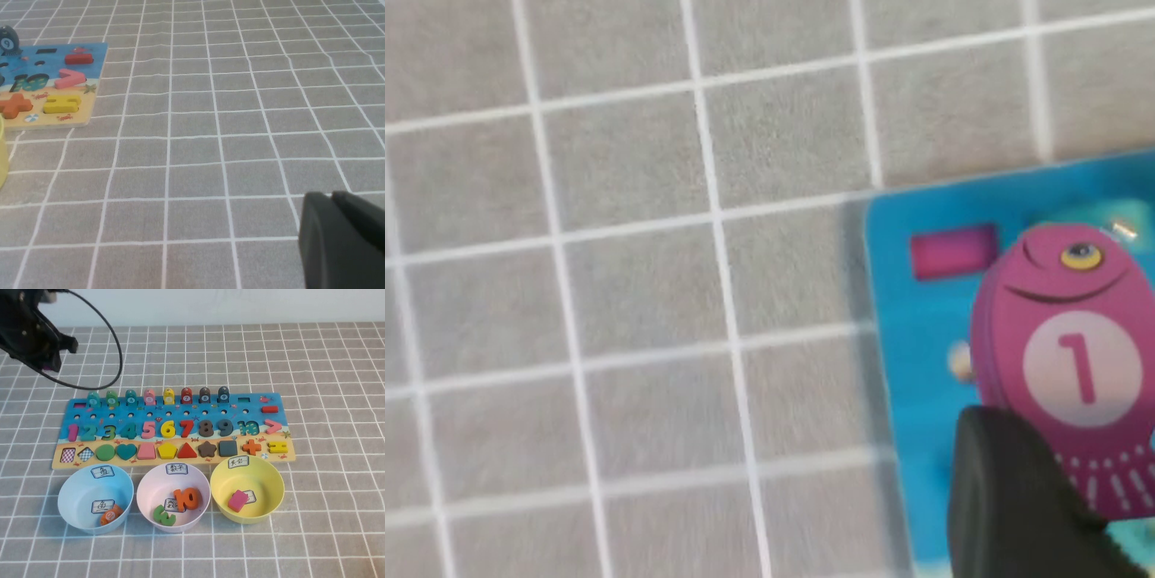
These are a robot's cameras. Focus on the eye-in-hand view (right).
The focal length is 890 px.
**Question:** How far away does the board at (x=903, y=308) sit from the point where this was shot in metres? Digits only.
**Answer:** 0.25

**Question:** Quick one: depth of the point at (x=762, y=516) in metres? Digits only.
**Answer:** 0.26

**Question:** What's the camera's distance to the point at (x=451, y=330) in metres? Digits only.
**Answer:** 0.26

